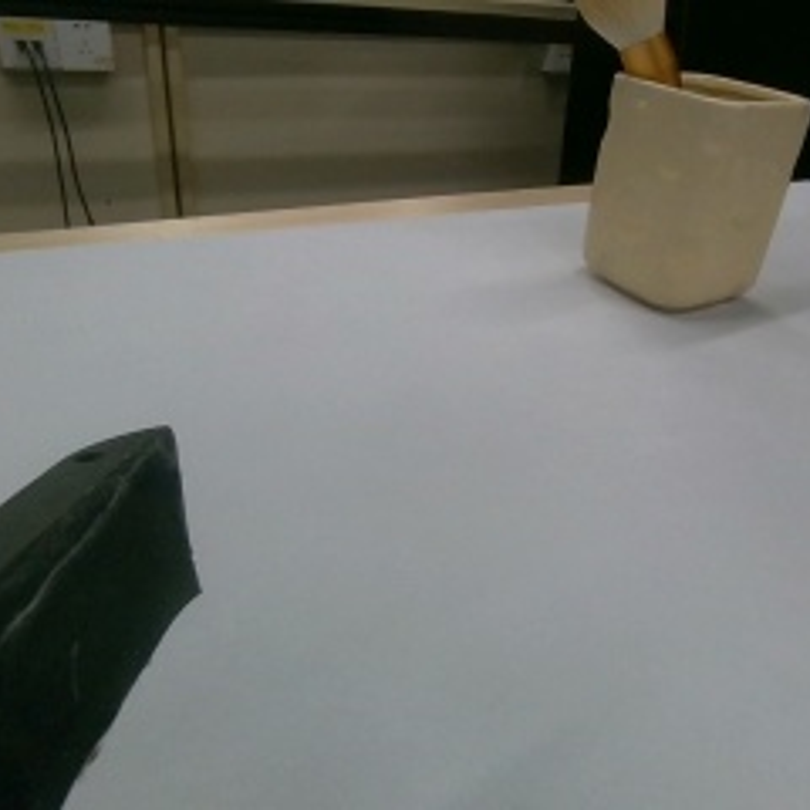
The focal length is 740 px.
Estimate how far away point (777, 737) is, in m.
0.184
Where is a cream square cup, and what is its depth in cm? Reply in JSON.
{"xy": [700, 150], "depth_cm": 34.6}
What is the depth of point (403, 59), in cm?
157.6
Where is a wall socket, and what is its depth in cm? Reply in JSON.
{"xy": [72, 42], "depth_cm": 122.7}
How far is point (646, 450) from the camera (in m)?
0.284
